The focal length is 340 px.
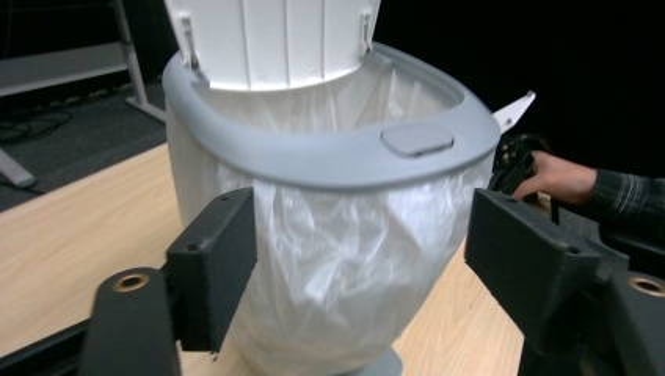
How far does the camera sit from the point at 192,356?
0.32 metres

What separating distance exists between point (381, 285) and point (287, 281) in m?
0.04

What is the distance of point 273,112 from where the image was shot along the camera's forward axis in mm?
282

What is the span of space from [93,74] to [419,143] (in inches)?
94.54

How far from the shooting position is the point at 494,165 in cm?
50.3

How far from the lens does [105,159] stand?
5.241 feet

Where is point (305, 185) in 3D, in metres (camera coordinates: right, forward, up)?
(-0.011, 0.141, 0.001)

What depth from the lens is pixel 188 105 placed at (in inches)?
6.78

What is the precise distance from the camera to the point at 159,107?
2.02m

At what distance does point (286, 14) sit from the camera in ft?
0.81

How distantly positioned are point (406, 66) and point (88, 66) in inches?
90.62

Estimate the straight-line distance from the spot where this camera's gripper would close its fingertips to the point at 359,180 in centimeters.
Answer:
3.5

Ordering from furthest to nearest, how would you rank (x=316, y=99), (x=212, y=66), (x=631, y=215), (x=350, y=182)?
(x=631, y=215) → (x=316, y=99) → (x=212, y=66) → (x=350, y=182)

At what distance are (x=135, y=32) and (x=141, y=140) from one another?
73.8cm

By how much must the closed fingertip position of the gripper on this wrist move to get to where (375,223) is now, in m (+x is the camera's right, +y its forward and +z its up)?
(0.009, 0.039, -0.009)

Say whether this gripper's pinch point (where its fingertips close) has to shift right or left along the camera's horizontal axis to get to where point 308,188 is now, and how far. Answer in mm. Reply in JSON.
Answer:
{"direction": "left", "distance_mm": 20}

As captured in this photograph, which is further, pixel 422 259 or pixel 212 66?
pixel 212 66

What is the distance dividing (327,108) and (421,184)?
167 millimetres

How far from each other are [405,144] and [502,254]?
0.09 metres

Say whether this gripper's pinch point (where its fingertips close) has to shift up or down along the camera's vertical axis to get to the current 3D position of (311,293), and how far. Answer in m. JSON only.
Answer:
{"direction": "down", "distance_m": 0.040}

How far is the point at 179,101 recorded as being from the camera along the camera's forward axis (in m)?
0.18

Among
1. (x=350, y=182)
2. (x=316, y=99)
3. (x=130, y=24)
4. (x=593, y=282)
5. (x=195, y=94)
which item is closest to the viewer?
(x=593, y=282)

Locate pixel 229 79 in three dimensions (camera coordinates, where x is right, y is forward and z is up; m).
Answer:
(-0.074, 0.250, 0.080)

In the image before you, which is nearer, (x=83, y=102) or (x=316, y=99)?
(x=316, y=99)

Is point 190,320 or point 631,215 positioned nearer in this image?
point 190,320

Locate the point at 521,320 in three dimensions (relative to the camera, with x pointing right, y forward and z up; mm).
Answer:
(44, 78, -31)

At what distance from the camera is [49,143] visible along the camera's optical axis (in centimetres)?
166.4
